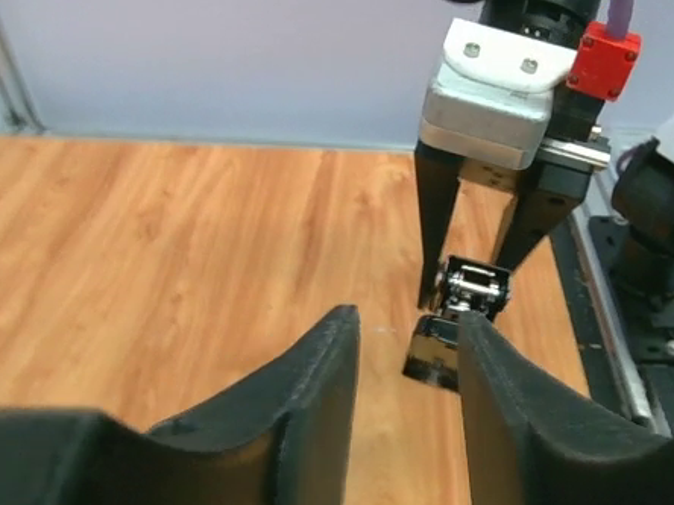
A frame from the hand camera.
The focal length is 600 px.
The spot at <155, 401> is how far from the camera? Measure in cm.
49.3 cm
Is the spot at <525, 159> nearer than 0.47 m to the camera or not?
yes
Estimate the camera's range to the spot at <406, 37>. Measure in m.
0.743 m
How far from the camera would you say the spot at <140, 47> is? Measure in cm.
79.3 cm
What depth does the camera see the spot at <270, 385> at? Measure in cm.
9.2 cm
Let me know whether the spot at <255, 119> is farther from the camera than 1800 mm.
no
